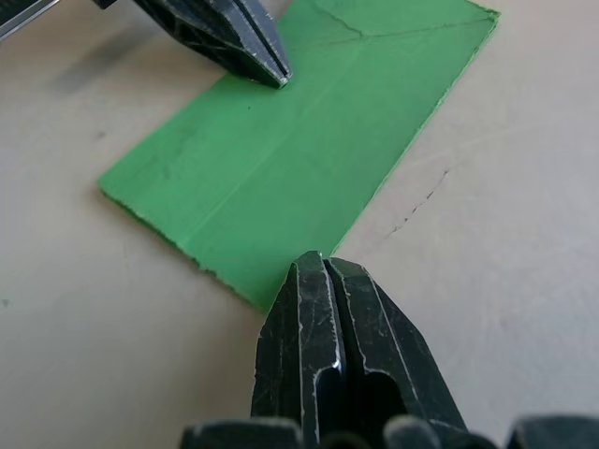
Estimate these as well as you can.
Query: Is the spot at pixel (x=449, y=39) or is the spot at pixel (x=506, y=171) the farther one from the camera?
Result: The spot at pixel (x=449, y=39)
Query: If I'm looking through this camera, how far away is the spot at pixel (x=323, y=274)?
Result: ~0.08 metres
Query: Given 0.2 metres, is the spot at pixel (x=297, y=123) nearer the camera than that? Return a boolean.
Result: True
Query: how far between the spot at pixel (x=336, y=96) and the spot at pixel (x=323, y=274)
Result: ~0.08 metres
Query: For the spot at pixel (x=336, y=96) and the spot at pixel (x=397, y=226), whose distance to the camera is larger?
Result: The spot at pixel (x=336, y=96)
Query: Guess how far the spot at pixel (x=262, y=113) is from the lens.
Result: ~0.14 metres
